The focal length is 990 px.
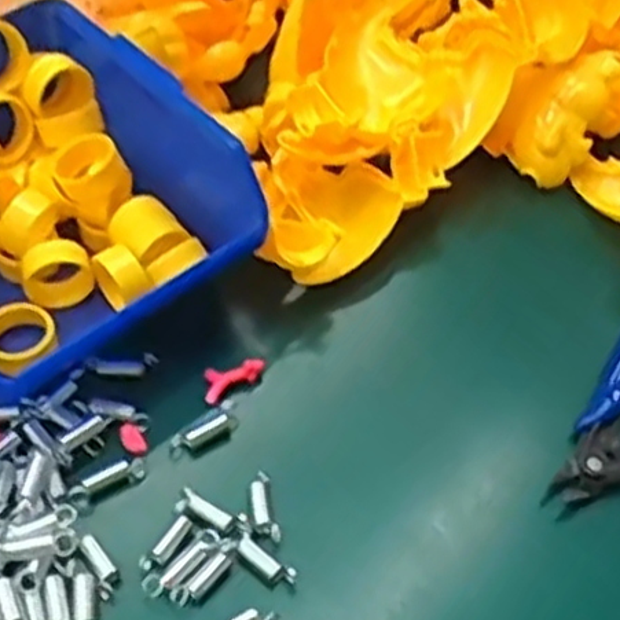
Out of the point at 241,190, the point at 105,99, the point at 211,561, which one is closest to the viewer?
the point at 211,561

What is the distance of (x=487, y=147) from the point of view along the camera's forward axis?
422mm

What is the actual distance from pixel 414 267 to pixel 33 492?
17.4cm

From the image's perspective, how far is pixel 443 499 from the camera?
1.084ft

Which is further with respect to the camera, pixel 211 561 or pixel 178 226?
pixel 178 226

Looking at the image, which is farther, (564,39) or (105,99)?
(564,39)

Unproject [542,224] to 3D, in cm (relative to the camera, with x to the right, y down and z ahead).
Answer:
(9.4, -3.4, 40.5)

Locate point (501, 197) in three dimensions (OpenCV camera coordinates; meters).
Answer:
(0.079, -0.046, 0.416)

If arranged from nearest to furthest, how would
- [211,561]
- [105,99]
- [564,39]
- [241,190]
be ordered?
[211,561] < [241,190] < [105,99] < [564,39]

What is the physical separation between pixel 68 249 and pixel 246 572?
0.443 ft

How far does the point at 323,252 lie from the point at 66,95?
123mm

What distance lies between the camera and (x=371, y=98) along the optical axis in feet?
1.33

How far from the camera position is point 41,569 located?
295 millimetres

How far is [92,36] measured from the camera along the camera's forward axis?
0.37 meters

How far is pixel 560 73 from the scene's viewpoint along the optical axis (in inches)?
16.37

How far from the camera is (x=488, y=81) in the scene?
1.339 feet

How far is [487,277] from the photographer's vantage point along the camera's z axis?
1.301ft

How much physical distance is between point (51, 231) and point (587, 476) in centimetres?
21.5

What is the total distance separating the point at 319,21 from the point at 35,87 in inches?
4.57

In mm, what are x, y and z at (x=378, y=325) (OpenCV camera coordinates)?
(27, 6, 391)

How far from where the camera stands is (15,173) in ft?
1.23
